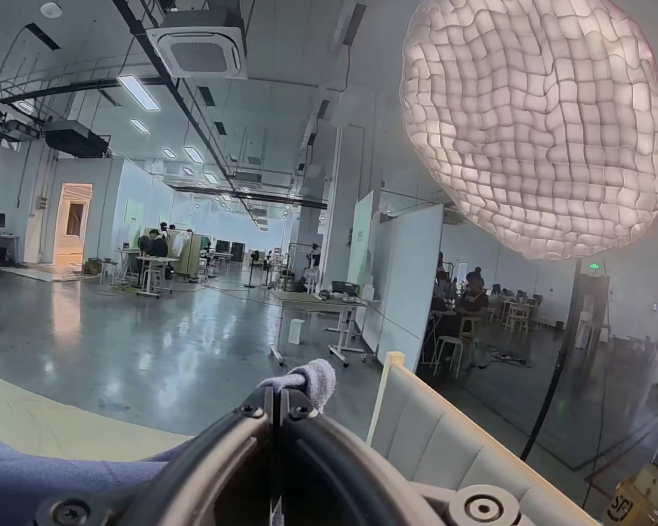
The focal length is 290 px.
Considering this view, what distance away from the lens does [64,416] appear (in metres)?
0.625

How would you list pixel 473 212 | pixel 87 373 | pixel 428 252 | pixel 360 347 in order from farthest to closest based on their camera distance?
pixel 360 347 → pixel 428 252 → pixel 87 373 → pixel 473 212

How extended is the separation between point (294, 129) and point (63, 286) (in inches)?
256.68

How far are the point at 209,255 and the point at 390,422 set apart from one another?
6051mm

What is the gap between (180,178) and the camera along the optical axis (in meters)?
6.529

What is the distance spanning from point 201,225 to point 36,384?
5.564m

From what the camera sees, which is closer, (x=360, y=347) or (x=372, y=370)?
(x=372, y=370)

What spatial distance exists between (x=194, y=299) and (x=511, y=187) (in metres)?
5.299

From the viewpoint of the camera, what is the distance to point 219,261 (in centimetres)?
638.5

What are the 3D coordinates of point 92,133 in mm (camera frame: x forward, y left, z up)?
(4820, 5298, 3113)

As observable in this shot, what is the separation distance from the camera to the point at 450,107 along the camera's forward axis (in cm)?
73.0

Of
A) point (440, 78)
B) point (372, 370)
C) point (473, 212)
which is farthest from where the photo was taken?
point (372, 370)

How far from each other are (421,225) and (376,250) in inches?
54.04

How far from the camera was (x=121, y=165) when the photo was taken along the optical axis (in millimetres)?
5534

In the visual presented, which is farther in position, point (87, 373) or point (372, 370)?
point (372, 370)

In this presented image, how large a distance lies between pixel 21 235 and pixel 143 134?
4.044 meters

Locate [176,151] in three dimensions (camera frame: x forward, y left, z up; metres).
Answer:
(6.390, 3.749, 2.877)

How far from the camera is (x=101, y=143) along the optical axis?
5.195m

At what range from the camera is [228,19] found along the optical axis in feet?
7.149

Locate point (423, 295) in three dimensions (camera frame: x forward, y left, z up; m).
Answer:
(2.653, -0.884, -0.295)

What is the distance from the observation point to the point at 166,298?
473.7 centimetres

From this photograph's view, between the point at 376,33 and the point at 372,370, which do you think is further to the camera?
the point at 376,33

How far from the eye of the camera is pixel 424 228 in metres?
2.782
